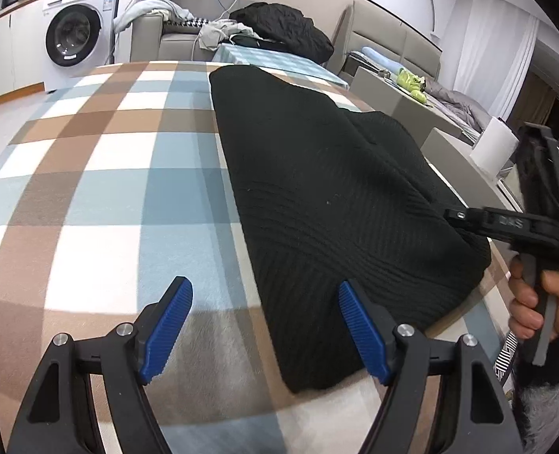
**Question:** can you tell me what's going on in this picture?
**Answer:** a dark piece of fabric is laid out on a checked table while a hand-held gripper on the right holds its edge, with a washing machine and grey furniture in the background.

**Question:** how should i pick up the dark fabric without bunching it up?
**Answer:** pinch it by two corners or edges and lift slowly so it hangs flat.

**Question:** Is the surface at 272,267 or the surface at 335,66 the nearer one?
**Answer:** the surface at 272,267

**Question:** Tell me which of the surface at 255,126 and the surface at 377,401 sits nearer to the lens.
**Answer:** the surface at 377,401

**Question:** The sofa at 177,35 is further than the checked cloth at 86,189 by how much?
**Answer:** 1134 mm

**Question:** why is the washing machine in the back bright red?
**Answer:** it isn't red, the washing machine is white with a dark round door.

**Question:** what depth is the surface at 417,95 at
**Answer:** 884 mm

